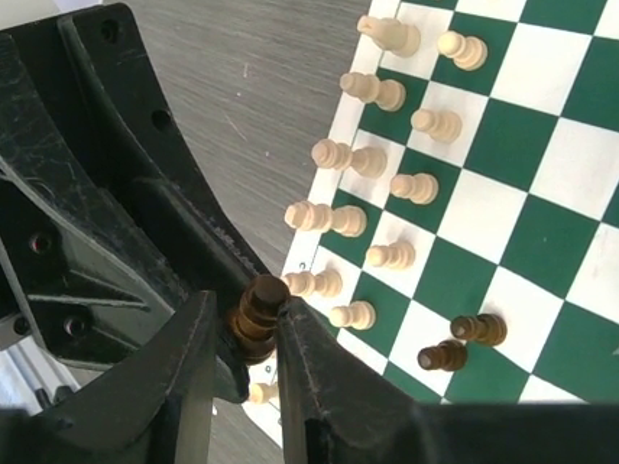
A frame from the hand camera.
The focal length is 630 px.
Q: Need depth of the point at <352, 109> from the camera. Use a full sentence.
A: The estimated depth of the point at <352, 109> from the camera is 37.6 cm.
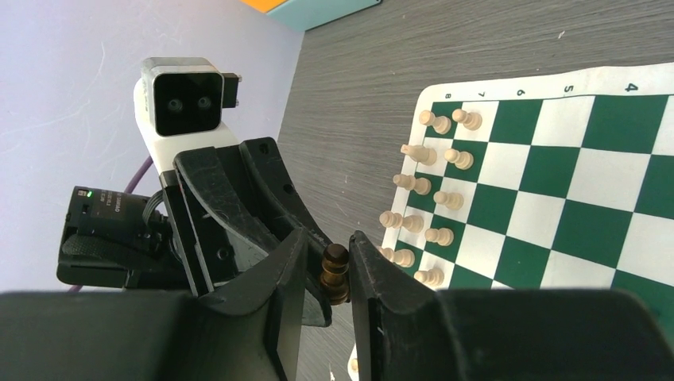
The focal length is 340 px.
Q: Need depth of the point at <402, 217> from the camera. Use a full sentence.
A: The estimated depth of the point at <402, 217> from the camera is 33.0 cm.
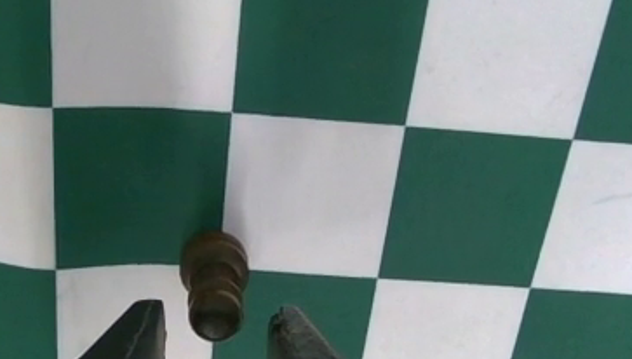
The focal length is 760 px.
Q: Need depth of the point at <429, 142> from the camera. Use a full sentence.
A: The estimated depth of the point at <429, 142> from the camera is 16.6 cm.
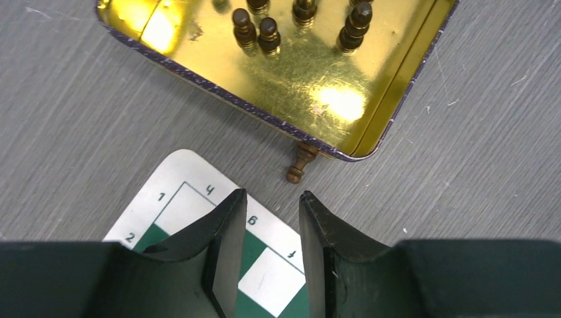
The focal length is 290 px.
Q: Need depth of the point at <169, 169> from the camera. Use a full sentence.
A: The estimated depth of the point at <169, 169> from the camera is 20.0 cm.
